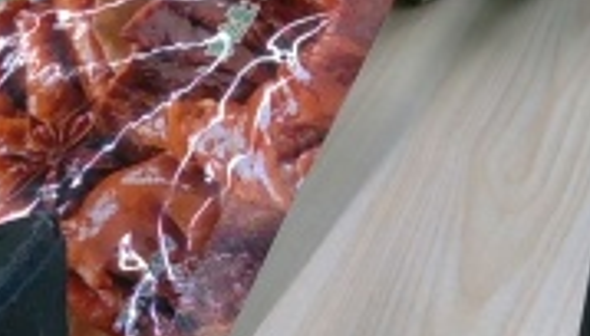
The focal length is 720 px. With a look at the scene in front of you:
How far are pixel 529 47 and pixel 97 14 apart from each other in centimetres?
16.6

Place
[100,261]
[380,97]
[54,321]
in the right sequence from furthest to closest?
[380,97] → [100,261] → [54,321]

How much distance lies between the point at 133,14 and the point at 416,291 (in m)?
0.110

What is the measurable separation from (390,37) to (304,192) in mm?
88

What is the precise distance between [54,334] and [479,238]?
15.0 centimetres

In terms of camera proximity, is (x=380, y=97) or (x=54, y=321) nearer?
(x=54, y=321)

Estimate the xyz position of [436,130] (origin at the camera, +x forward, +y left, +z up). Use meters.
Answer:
(0.242, -0.047, 0.012)

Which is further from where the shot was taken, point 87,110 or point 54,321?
point 87,110

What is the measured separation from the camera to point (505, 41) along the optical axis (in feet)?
0.931

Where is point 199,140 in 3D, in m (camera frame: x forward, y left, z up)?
(0.186, 0.025, 0.007)

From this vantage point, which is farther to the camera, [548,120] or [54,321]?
[548,120]

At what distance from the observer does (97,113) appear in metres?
0.188

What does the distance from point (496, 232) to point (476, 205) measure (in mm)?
11

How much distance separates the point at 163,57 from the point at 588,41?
18.1cm

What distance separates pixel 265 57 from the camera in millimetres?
200

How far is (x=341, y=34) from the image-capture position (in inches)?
8.16

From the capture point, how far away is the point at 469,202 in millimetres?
221

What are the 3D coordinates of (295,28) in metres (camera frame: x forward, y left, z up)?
(0.206, 0.000, 0.039)

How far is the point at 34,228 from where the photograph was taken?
3.50 inches

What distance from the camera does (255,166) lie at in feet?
0.613

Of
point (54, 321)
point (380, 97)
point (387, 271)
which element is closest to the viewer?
point (54, 321)

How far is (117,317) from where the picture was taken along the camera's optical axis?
167 millimetres

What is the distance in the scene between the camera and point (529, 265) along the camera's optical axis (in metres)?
0.208
